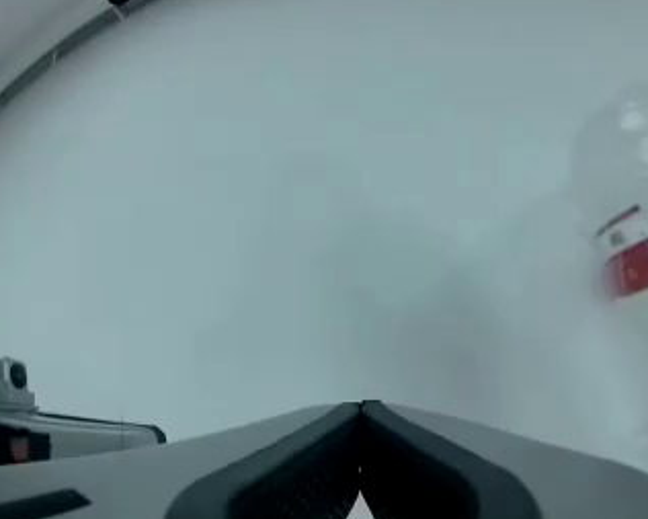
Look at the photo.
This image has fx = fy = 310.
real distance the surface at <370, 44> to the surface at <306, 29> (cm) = 23
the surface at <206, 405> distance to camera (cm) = 54
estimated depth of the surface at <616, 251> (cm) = 31
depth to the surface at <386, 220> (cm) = 55
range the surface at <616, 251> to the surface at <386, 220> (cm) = 37
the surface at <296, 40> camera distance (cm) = 80
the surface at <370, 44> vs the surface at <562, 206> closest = surface at <562, 206>
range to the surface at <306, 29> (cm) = 80
